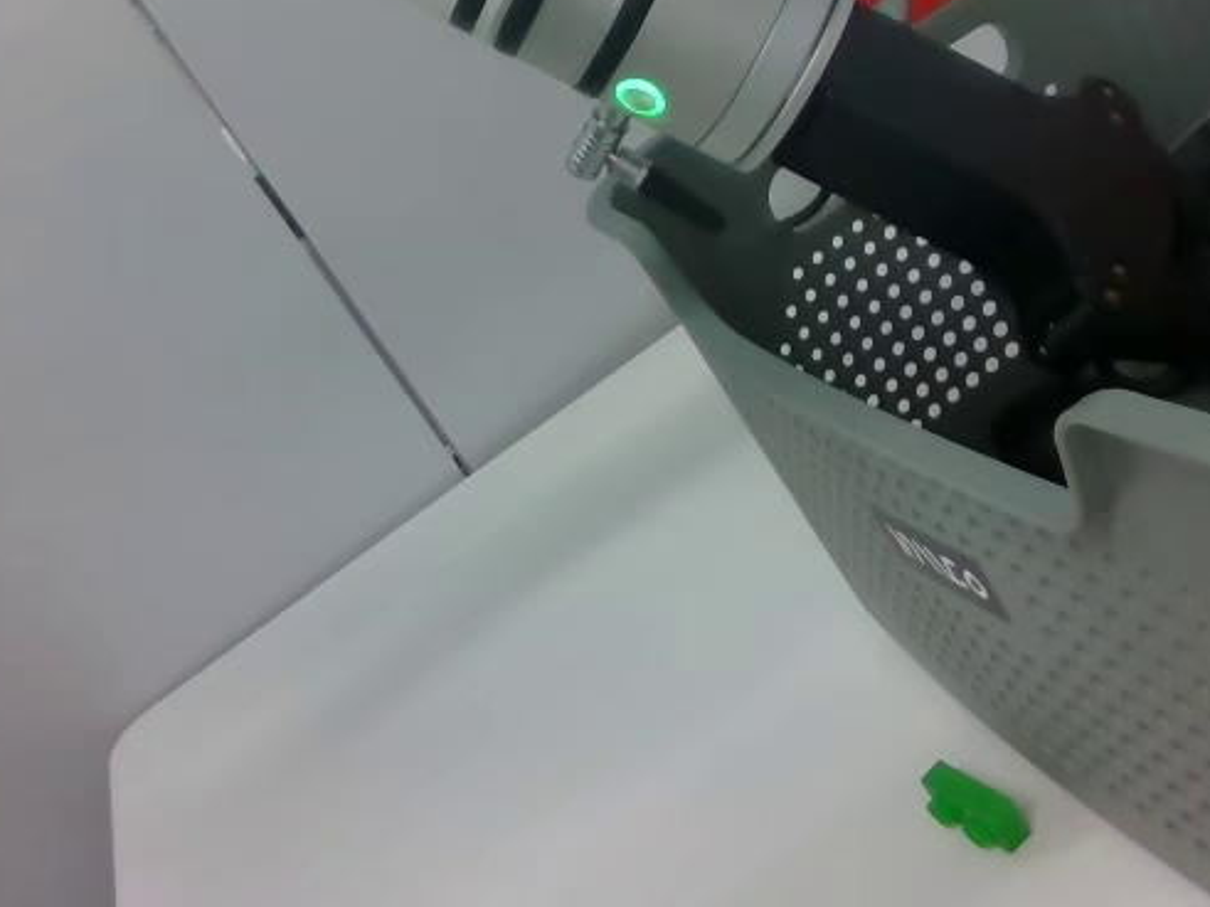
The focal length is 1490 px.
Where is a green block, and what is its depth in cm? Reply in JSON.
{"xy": [974, 804], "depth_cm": 44.5}
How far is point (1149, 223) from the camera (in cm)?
38.9
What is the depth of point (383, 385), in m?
0.83
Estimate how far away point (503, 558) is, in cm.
74.7
